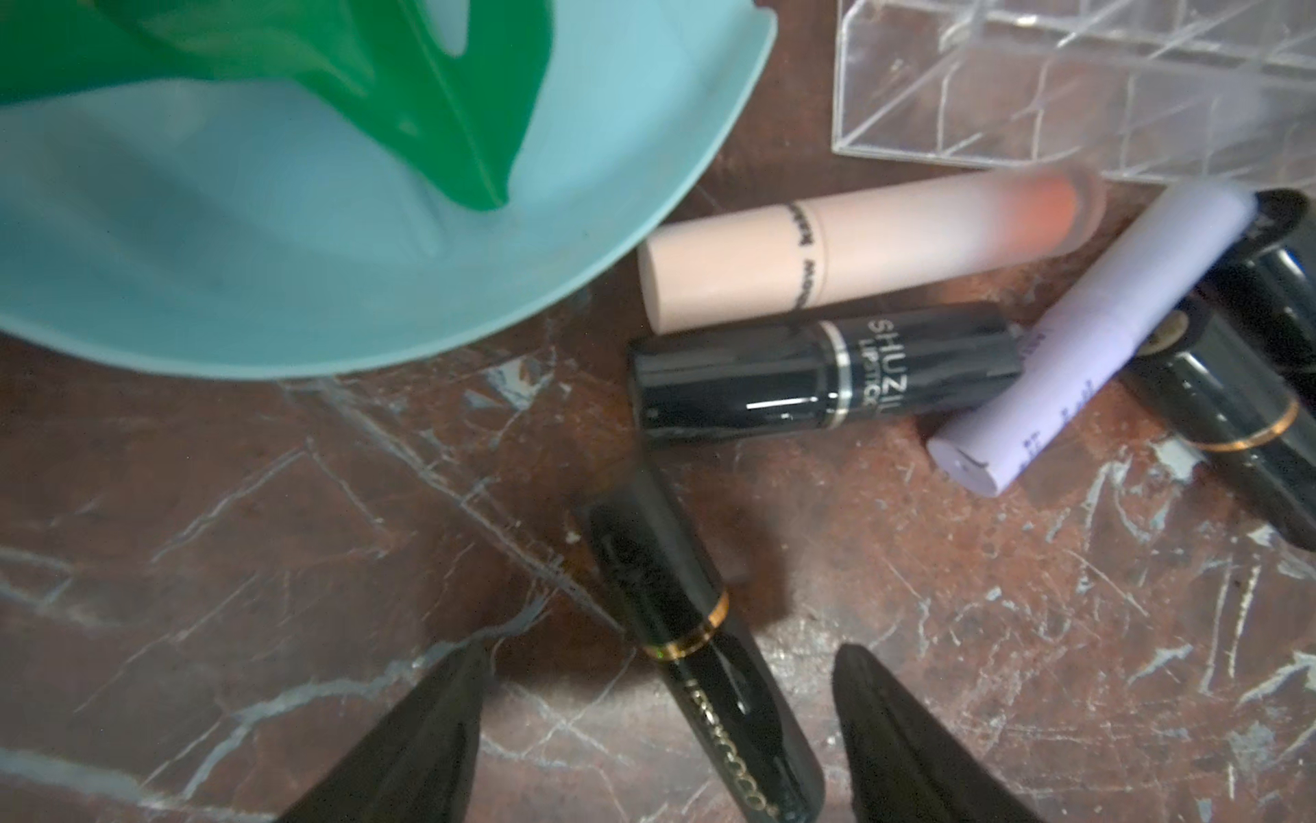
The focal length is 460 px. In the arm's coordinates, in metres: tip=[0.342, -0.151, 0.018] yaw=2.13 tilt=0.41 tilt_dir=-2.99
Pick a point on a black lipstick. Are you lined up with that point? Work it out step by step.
Black lipstick: at (691, 632)
Where the gripper would land: (655, 670)
Error right in the picture ≈ 0.005 m
Error up in the picture ≈ 0.012 m
Picture right, in the arm's axes = (cos(yaw), sin(yaw)) = (cos(2.13), sin(2.13)) = (-0.531, 0.848)
Picture up, in the arm's axes = (-sin(yaw), cos(yaw)) = (-0.848, -0.531)
Move = error right × picture right + error up × picture up = 0.005 × (-0.531, 0.848) + 0.012 × (-0.848, -0.531) = (-0.013, -0.002) m
Goal = tip + move = (0.342, -0.151) + (-0.013, -0.002) = (0.329, -0.153) m
Length of the move = √((-0.013)² + (-0.002)²) = 0.013 m
Lined up (within 0.02 m)? 0.013 < 0.02, so yes
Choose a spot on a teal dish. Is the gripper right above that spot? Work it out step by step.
Teal dish: at (221, 238)
Where the gripper would land: (655, 670)
Error right in the picture ≈ -0.076 m
Error up in the picture ≈ 0.079 m
Picture right, in the arm's axes = (cos(yaw), sin(yaw)) = (cos(2.13), sin(2.13)) = (-0.531, 0.848)
Picture up, in the arm's axes = (-sin(yaw), cos(yaw)) = (-0.848, -0.531)
Move = error right × picture right + error up × picture up = -0.076 × (-0.531, 0.848) + 0.079 × (-0.848, -0.531) = (-0.027, -0.106) m
Goal = tip + move = (0.342, -0.151) + (-0.027, -0.106) = (0.315, -0.257) m
Length of the move = √((-0.027)² + (-0.106)²) = 0.109 m
Lined up (within 0.02 m)? 0.109 ≥ 0.02, so no
